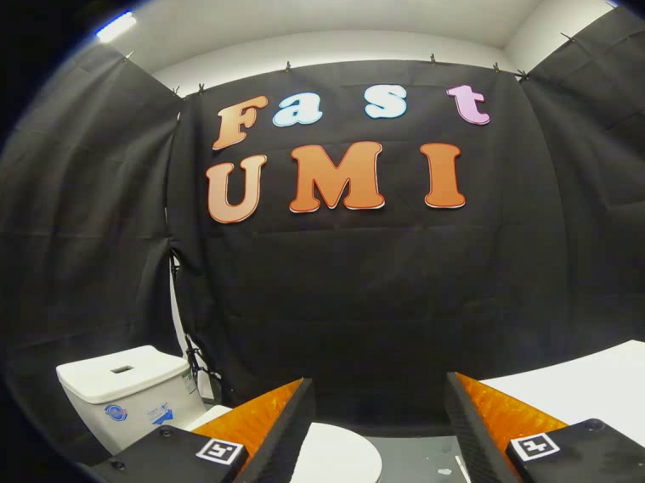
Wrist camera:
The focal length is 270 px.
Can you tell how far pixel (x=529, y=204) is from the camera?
Roughly 954 millimeters.

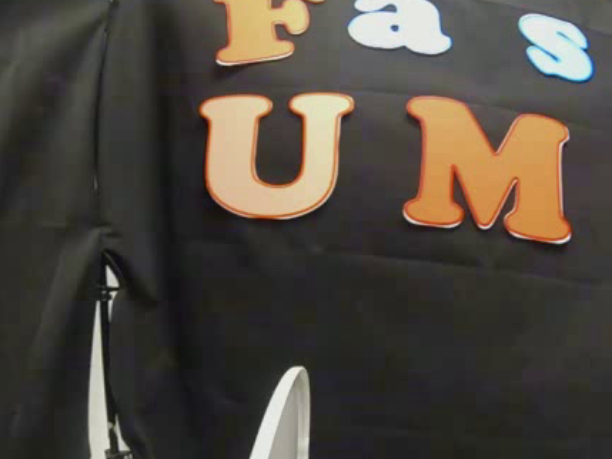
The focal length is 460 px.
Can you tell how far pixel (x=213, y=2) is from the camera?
Roughly 1224 millimeters.

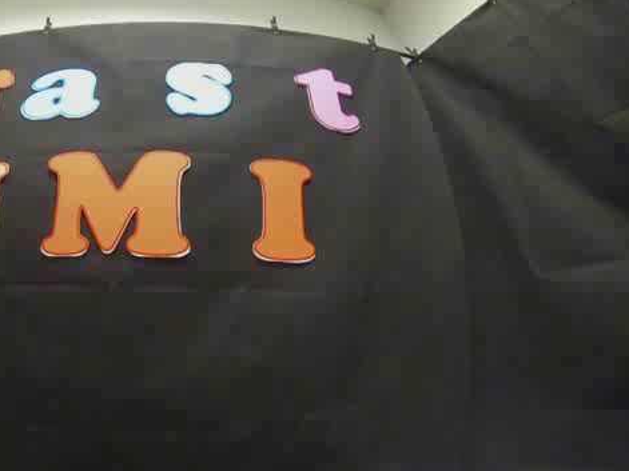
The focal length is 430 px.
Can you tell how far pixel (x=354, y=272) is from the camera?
Roughly 1233 millimeters.

